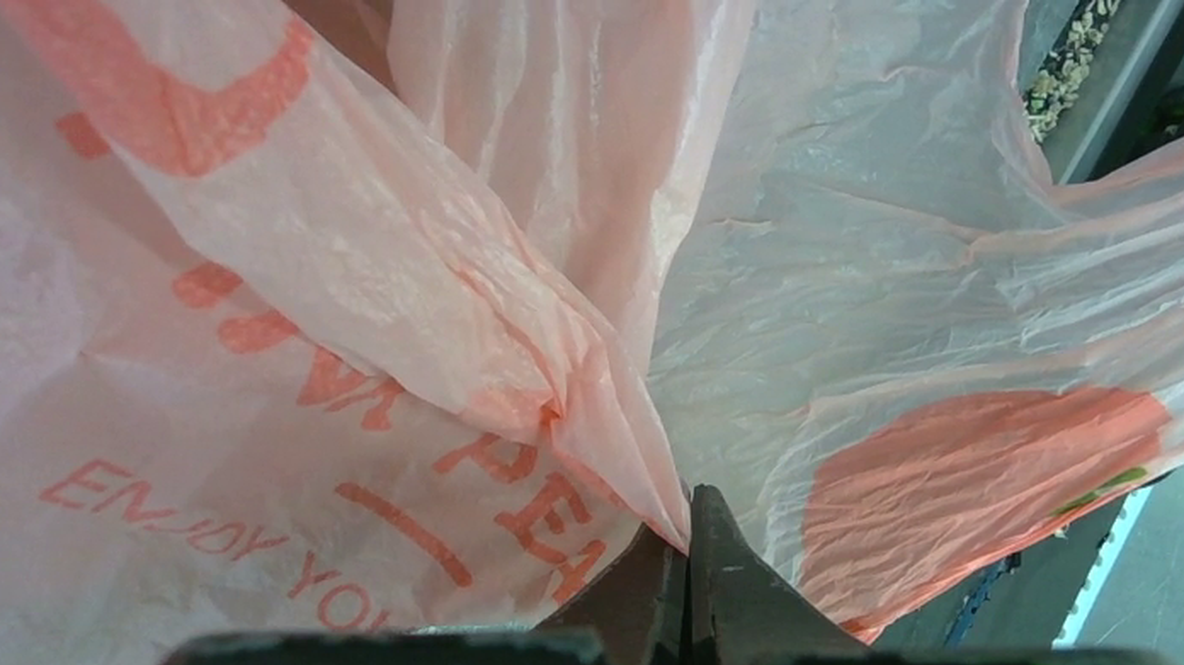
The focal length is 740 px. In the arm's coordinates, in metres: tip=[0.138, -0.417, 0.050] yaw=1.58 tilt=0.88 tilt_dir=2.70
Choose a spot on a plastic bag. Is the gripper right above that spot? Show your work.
Plastic bag: pixel (240, 475)
Going straight down, the gripper lands at: (609, 464)
Offset right in the image ≈ -0.081 m
Offset up in the image ≈ 0.005 m
Image right, in the arm's axes = (cos(yaw), sin(yaw)) = (cos(1.58), sin(1.58)) = (-0.009, 1.000)
Image up, in the arm's axes = (-sin(yaw), cos(yaw)) = (-1.000, -0.009)
Move = offset right × image right + offset up × image up = -0.081 × (-0.009, 1.000) + 0.005 × (-1.000, -0.009) = (-0.004, -0.081) m
New position = tip + move = (0.138, -0.417) + (-0.004, -0.081) = (0.134, -0.498) m
Length of the move = √((-0.004)² + (-0.081)²) = 0.081 m
Lined up (within 0.02 m)? 0.081 ≥ 0.02, so no
